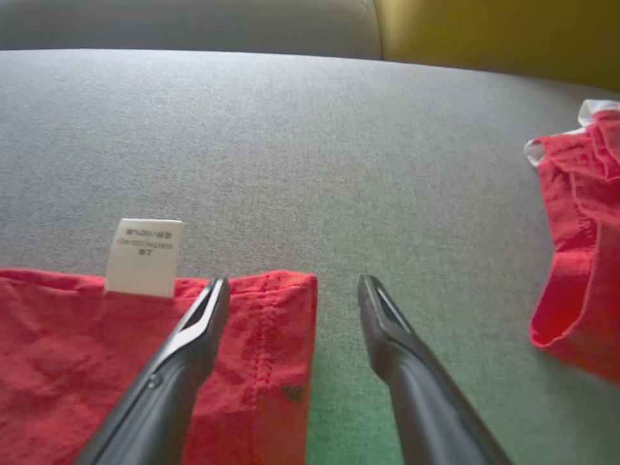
Q: Give your best guess for how wide the label near (144,257) is. Report lengths in cm. Just the number.
A: 2.8
Q: From the camera, how far is the label near (144,257) (cm)? Just the number.
A: 13.1
